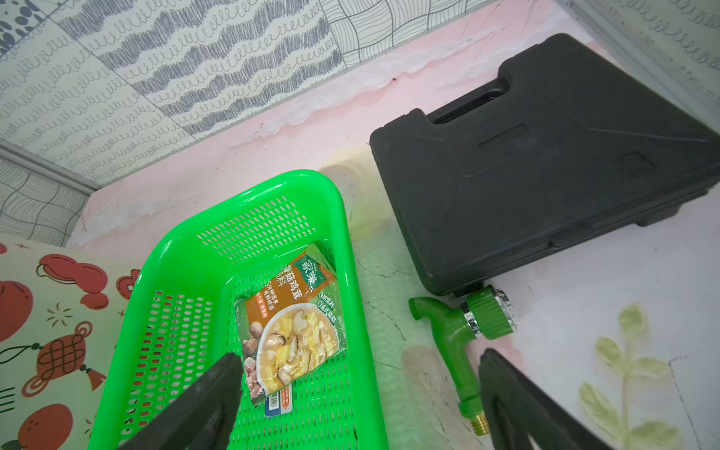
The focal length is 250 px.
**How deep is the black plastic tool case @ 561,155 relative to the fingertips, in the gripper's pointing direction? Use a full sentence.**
Along the tool axis, the black plastic tool case @ 561,155 sits beyond the tool tip by 14.8 centimetres.

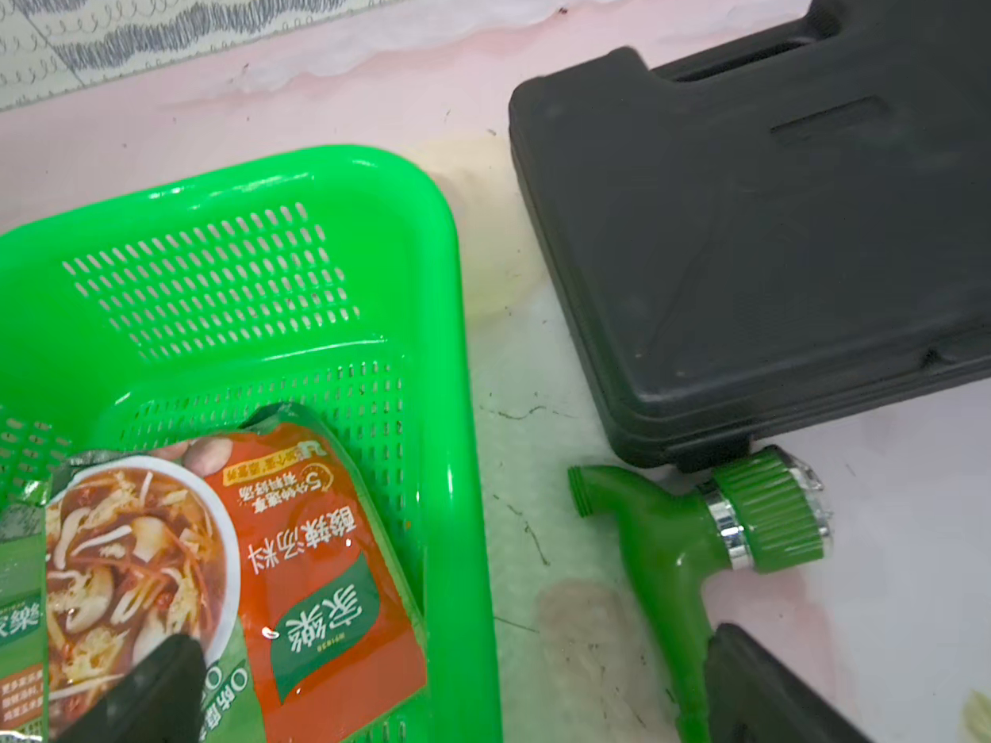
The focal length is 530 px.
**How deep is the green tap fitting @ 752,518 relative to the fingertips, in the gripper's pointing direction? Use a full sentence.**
Along the tool axis, the green tap fitting @ 752,518 sits beyond the tool tip by 7.7 centimetres.

